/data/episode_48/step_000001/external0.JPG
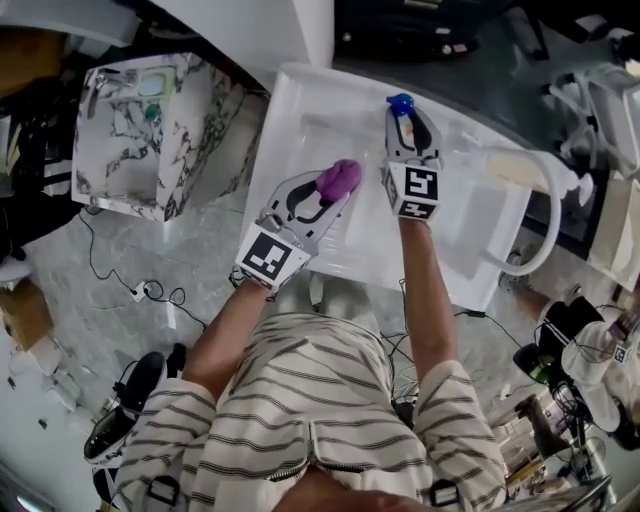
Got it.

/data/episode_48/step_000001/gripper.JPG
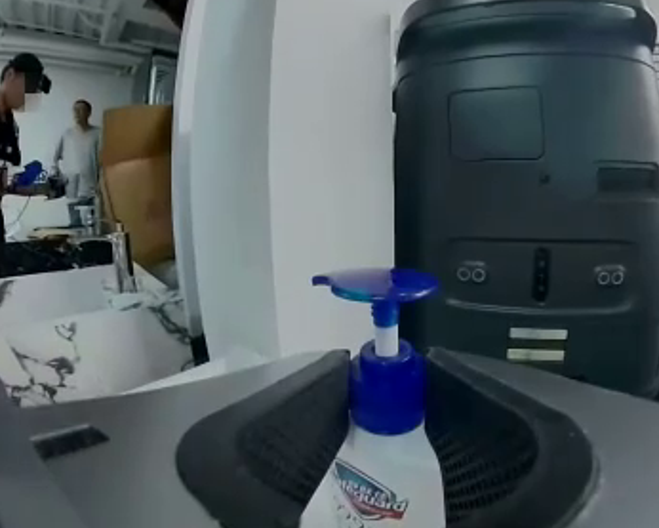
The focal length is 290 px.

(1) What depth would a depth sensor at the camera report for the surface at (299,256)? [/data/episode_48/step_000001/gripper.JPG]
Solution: 32.4 centimeters
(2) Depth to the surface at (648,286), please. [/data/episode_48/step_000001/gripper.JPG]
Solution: 30.3 centimeters
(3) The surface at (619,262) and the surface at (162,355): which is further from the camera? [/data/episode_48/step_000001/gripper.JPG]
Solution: the surface at (162,355)
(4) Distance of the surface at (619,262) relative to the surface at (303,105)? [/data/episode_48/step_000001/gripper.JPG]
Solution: 52.0 centimeters
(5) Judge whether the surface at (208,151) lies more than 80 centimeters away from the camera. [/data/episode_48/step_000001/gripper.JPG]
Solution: no
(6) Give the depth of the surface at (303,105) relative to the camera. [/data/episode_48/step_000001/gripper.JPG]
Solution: 29.0 centimeters
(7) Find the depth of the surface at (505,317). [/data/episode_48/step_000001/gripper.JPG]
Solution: 42.9 centimeters
